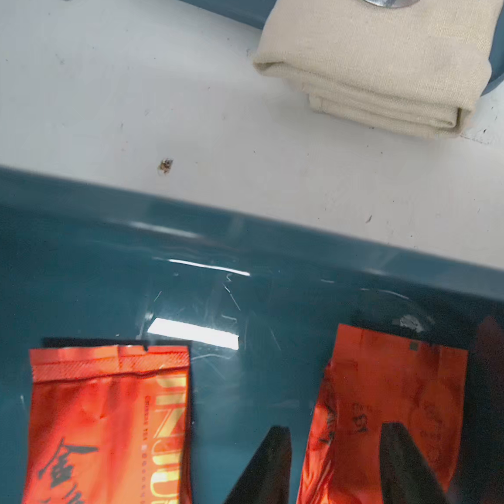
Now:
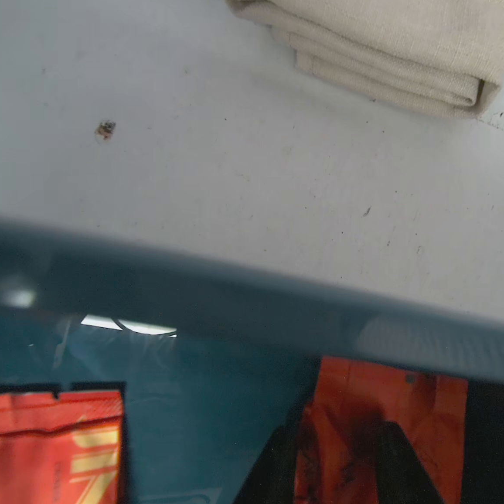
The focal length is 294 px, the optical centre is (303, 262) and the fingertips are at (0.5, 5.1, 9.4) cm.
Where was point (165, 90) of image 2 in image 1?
[208, 132]
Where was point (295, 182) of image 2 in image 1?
[310, 198]
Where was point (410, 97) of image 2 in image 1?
[401, 123]
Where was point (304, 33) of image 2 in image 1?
[314, 82]
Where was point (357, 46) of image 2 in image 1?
[355, 89]
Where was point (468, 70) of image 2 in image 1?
[444, 101]
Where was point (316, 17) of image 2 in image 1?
[322, 71]
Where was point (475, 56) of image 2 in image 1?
[449, 90]
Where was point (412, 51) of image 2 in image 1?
[397, 90]
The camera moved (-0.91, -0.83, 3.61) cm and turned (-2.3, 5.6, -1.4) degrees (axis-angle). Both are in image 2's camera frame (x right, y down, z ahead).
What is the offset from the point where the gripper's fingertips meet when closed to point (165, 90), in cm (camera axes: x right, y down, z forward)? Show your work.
In image 1: (208, 132)
Lens distortion: small
With the camera's turn undone = (208, 132) rotated by (2.3, -5.6, 1.4) degrees = (176, 110)
Parallax in y = 110 - 90 = 20 px
Pixels from centre = 110 - 262 = -152 px
Depth = (focal length * move down - pixels from centre * move ahead) / parallax = (294 * (-0.83) - (-152) * 3.61) / 20 = (-244.02 - (-548.72)) / 20 = 304.7 / 20 = 15.2 cm
Right of the camera: about -7.2 cm
Down from the camera: about -8.3 cm
From the fingertips = (right, down, depth) - fingertips = (-7.2, -8.3, 15.2) - (0.5, 5.1, 9.4) = (-7.7, -13.4, 5.8) cm
Would the fingertips close on that exact spot? no
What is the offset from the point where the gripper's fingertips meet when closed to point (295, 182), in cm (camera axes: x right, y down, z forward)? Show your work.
In image 1: (310, 198)
Lens distortion: small
With the camera's turn undone = (310, 198) rotated by (2.3, -5.6, 1.4) degrees = (283, 185)
Parallax in x = 283 - 295 = -12 px
Pixels from centre = 283 - 303 = -20 px
Depth = (focal length * move right - pixels from centre * move ahead) / parallax = (294 * (-0.91) - (-20) * 3.61) / (-12) = (-267.54 - (-72.2)) / (-12) = -195.34 / (-12) = 16.3 cm
Right of the camera: about -0.5 cm
Down from the camera: about -4.2 cm
From the fingertips = (right, down, depth) - fingertips = (-0.5, -4.2, 16.3) - (0.5, 5.1, 9.4) = (-1.0, -9.3, 6.9) cm
Would the fingertips close on that exact spot? no
